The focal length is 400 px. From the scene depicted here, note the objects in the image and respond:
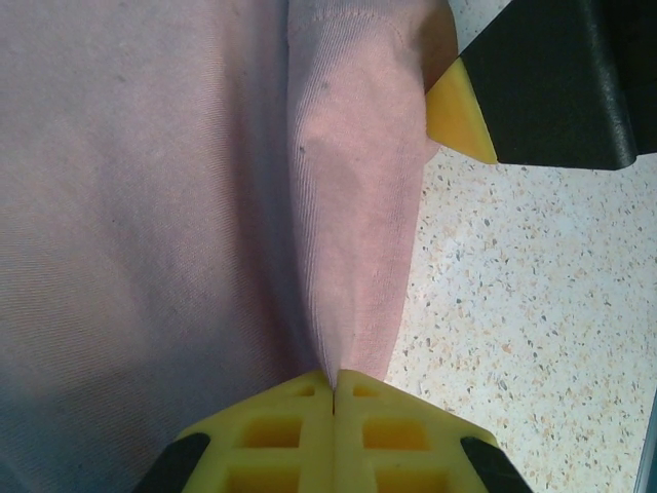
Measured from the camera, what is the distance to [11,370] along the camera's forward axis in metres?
0.098

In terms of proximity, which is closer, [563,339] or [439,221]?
[439,221]

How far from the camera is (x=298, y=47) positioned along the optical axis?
13.3 centimetres

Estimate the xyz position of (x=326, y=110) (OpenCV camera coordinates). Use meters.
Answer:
(0.000, -0.041, 0.120)

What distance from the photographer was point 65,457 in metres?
0.098

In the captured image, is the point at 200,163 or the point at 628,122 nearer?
the point at 628,122

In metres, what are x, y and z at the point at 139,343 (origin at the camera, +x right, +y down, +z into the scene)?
(-0.053, 0.027, 0.112)

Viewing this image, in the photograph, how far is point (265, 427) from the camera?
0.071 meters

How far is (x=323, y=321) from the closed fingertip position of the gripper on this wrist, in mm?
17

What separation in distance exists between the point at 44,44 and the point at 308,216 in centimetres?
9.7

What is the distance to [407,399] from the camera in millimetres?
76

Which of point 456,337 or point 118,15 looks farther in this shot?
point 456,337

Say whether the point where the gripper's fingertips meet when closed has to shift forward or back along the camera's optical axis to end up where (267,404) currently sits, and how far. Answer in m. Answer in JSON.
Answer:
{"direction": "back", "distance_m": 0.019}

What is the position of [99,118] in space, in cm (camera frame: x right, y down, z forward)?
(-7.1, -3.9, 12.2)

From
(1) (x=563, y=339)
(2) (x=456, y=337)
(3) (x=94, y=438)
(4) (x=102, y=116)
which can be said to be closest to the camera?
(3) (x=94, y=438)

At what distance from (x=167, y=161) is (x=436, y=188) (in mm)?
118

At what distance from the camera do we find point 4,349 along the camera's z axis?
0.322ft

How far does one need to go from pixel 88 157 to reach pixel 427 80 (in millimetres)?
114

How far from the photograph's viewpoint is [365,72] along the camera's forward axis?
12.6 centimetres

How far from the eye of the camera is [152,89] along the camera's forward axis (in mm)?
132

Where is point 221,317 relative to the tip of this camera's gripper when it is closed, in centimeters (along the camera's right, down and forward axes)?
(-3.4, -1.2, 3.1)

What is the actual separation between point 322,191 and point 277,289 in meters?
0.038

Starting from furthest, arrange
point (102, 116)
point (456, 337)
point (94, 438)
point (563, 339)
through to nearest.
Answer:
point (563, 339) > point (456, 337) > point (102, 116) > point (94, 438)

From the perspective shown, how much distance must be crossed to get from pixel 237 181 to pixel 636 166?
29.6 cm

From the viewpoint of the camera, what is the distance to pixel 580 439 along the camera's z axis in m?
0.193

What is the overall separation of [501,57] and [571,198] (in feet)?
0.526

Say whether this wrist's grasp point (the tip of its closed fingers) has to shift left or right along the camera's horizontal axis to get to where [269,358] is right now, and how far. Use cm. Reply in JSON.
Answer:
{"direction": "left", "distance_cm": 2.0}
